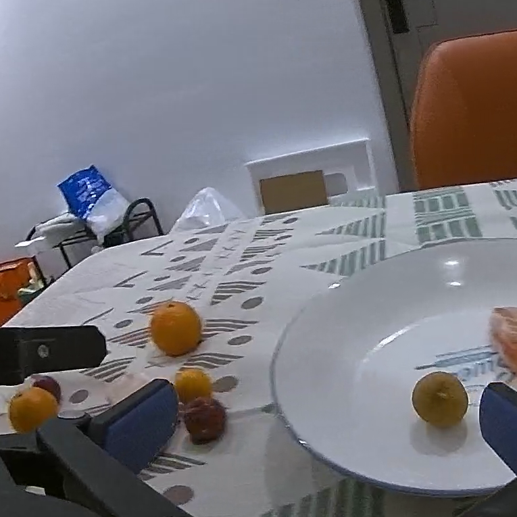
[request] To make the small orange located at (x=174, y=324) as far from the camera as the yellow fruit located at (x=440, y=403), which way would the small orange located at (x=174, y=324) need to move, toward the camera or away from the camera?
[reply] toward the camera
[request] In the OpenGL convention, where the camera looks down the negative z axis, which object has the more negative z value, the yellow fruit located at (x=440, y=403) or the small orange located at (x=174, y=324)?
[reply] the small orange
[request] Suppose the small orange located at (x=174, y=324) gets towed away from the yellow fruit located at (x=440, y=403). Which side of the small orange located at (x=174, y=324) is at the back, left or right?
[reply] right
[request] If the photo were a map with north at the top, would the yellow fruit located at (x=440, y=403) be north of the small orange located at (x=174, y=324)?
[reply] no
